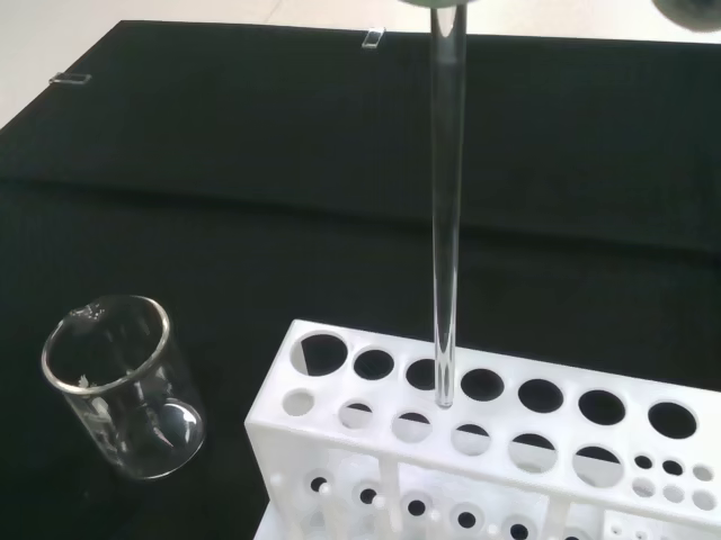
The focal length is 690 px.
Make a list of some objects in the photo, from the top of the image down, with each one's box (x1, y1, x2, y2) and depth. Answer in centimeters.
- clear plastic clip: [362, 28, 385, 50]; 82.2 cm
- clear glass beaker: [42, 296, 205, 479]; 42.4 cm
- white test tube rack: [246, 321, 721, 540]; 33.3 cm

